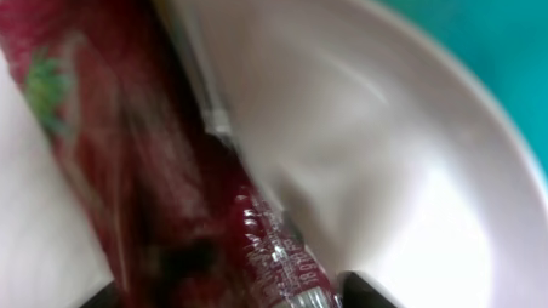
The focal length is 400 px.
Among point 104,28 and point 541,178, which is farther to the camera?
point 541,178

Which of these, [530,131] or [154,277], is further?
[530,131]

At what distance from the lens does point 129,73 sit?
0.248ft

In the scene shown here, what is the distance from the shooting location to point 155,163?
7.6 centimetres

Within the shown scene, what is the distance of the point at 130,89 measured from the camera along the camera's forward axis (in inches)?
2.98

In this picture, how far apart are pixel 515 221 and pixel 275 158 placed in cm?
6.5

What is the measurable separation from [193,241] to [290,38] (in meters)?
0.05

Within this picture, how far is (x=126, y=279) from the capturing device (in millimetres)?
77

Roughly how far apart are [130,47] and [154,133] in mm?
18

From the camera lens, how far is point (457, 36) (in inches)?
3.55

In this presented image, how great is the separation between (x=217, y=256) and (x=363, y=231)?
4.8cm

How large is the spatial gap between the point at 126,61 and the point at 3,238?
6.9 cm

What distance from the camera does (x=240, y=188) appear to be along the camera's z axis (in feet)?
0.26

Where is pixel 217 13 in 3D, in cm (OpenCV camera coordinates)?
(-1.2, -2.9, 8.2)

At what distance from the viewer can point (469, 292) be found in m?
0.12

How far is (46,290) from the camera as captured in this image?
0.11m

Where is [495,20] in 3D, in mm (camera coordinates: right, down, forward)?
(48, -29, 89)

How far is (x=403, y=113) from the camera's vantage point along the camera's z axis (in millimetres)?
96

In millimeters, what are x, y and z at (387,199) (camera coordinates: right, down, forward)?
(29, 12, 106)

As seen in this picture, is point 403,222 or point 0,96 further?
point 403,222
